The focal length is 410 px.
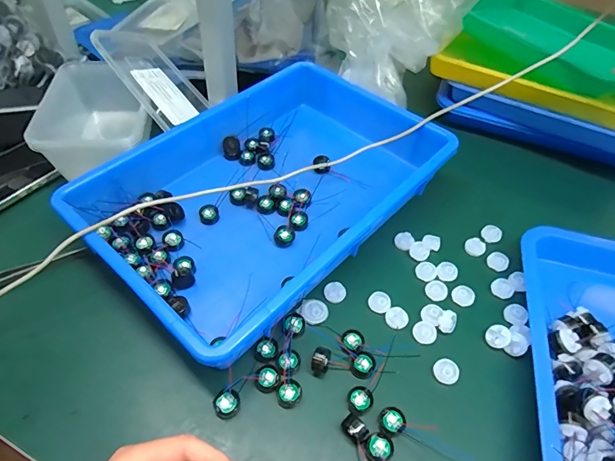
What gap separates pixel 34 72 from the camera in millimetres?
556

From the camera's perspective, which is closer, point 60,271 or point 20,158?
point 60,271

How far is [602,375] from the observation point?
1.085ft

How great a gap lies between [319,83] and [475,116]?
9.37 inches

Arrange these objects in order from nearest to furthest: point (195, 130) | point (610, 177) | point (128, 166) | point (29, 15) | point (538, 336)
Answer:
point (538, 336), point (128, 166), point (195, 130), point (610, 177), point (29, 15)

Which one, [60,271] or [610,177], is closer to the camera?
[60,271]

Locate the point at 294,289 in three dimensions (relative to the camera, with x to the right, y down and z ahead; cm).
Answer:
(-1.1, 4.9, 33.1)

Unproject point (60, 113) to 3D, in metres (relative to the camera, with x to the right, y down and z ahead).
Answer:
(-0.306, -0.145, 0.503)

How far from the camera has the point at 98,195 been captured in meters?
0.405

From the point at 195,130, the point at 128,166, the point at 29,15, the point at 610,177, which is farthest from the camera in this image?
the point at 29,15

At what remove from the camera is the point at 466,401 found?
33.9cm

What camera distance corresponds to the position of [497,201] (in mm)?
521

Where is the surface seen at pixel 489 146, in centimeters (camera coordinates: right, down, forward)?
(26.8, -12.3, 61.3)

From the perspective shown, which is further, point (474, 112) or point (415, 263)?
point (474, 112)

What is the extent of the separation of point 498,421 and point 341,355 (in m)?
0.136

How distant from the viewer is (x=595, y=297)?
42.1 cm

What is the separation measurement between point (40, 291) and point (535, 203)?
1.868 ft

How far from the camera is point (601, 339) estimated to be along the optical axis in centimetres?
36.7

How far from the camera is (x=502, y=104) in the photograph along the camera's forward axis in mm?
592

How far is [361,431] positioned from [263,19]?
1.688 ft

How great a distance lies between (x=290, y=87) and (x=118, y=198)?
10.80 inches

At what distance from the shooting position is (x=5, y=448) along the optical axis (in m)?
0.896

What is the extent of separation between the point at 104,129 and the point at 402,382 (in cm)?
48.7
